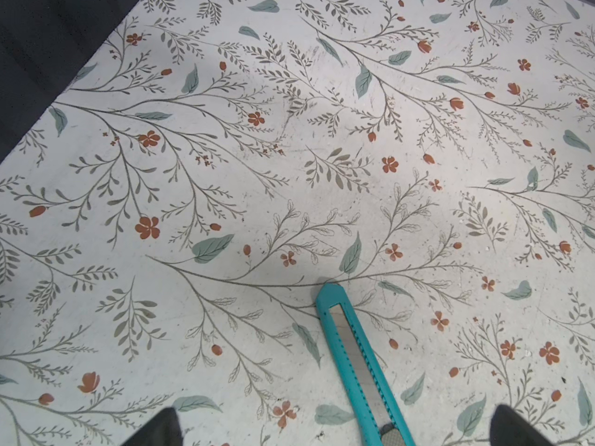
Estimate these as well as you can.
How much distance separates the camera from the spot at column 397, row 332, in millimetres? Format: JSON -> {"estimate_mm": 231}
How far away does the spot at column 196, row 177 sit from the point where this was shot, in millimetres? Format: JSON -> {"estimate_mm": 277}
How far does the camera sit from the spot at column 21, row 117, in millimetres? Format: JSON -> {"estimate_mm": 333}
